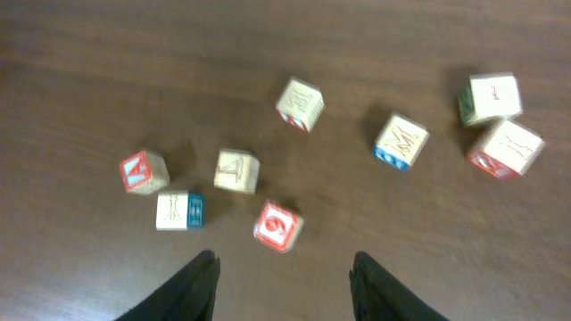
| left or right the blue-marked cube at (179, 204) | left |
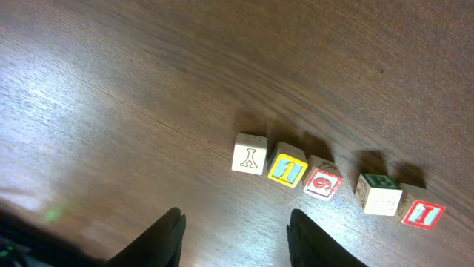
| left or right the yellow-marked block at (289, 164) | right |
